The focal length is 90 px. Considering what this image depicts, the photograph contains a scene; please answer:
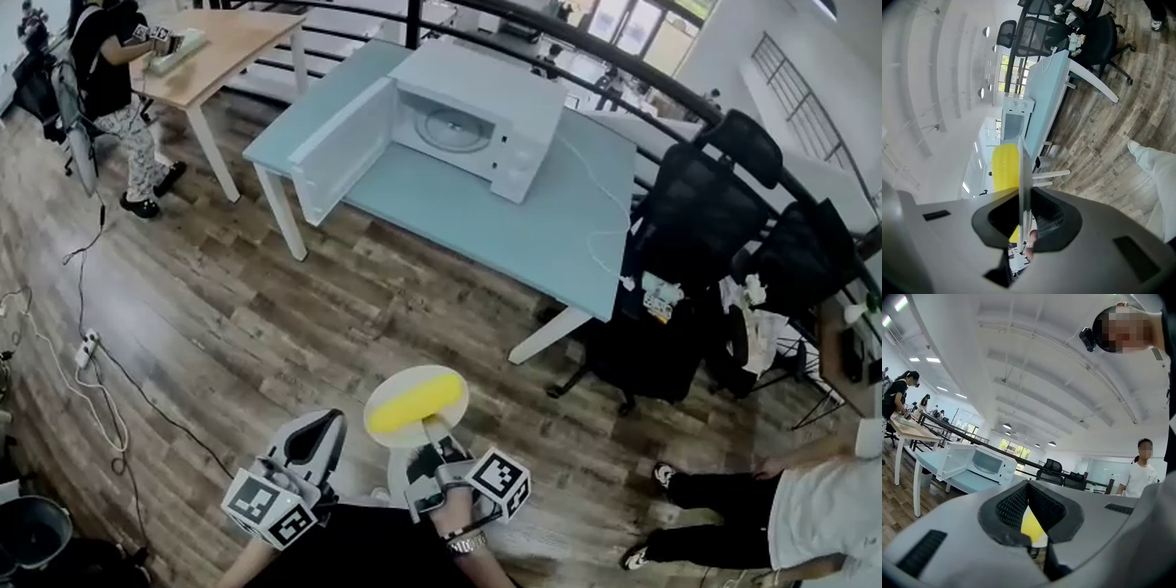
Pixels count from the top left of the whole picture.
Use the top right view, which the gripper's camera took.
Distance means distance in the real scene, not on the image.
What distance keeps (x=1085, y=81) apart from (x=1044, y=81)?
927 mm

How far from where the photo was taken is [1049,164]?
1787 millimetres

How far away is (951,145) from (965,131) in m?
0.99

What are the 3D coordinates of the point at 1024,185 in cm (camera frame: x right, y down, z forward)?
(-0.5, 4.3, 9.2)

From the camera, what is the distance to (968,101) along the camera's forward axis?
413.3 cm

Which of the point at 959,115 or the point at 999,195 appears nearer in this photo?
the point at 999,195

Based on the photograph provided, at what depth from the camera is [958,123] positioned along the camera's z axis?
147.11 inches

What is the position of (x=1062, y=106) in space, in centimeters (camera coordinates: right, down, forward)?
(60.5, -71.9, 141.4)

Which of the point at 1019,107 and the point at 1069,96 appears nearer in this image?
the point at 1019,107

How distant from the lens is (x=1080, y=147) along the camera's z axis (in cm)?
108.3

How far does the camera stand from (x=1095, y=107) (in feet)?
2.75

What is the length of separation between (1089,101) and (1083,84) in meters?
0.32

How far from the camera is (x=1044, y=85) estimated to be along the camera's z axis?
1.646 ft

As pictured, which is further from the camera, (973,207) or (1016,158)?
(1016,158)

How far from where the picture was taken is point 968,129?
3.79 meters

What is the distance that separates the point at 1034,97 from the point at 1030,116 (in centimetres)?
16.1

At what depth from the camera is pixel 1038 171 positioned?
2.31 m

